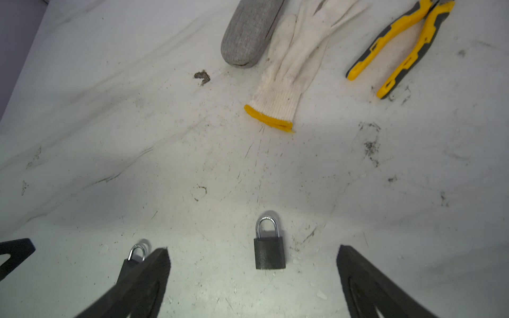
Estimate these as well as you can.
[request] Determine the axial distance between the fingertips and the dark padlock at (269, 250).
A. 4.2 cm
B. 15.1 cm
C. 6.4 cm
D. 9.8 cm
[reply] C.
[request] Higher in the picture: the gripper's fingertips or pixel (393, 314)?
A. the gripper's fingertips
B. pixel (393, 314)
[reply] A.
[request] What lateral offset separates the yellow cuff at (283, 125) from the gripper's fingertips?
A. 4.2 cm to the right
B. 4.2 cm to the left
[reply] A.
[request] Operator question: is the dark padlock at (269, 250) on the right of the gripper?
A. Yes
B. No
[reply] A.
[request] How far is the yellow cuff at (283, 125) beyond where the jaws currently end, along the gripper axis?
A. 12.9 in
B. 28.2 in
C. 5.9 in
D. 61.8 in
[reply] C.
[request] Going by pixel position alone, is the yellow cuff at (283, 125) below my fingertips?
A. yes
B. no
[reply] B.
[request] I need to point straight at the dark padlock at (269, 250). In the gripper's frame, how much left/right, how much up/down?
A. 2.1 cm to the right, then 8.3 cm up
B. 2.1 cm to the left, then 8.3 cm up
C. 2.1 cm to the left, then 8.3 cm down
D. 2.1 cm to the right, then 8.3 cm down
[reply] D.
